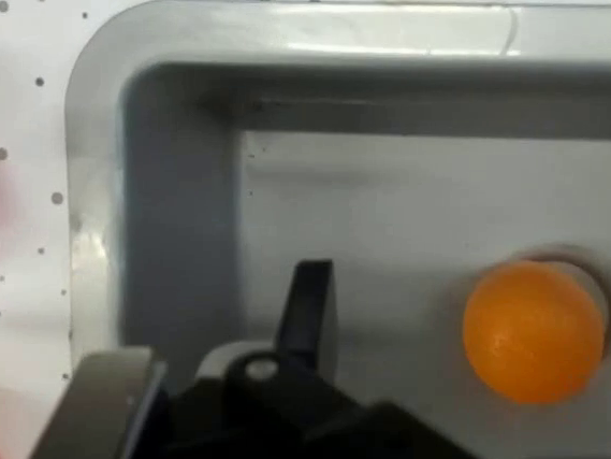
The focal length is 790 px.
Relative to the orange @ column 533, row 336, the sink @ column 397, row 38 is on the left in the image.
Toward the orange @ column 533, row 336, the sink @ column 397, row 38 must move in the image in this vertical direction: down.
